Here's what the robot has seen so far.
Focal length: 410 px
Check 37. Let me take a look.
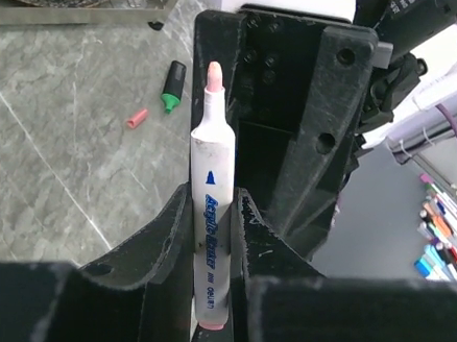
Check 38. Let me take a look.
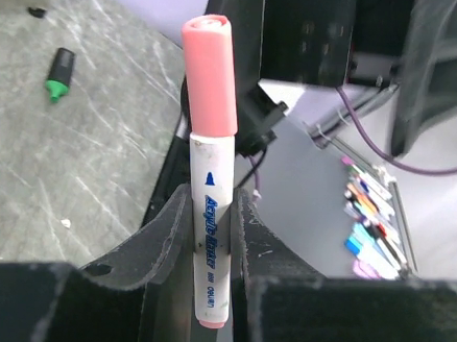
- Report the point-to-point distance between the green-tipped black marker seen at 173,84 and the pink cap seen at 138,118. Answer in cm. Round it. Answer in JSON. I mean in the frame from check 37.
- {"result_cm": 8}
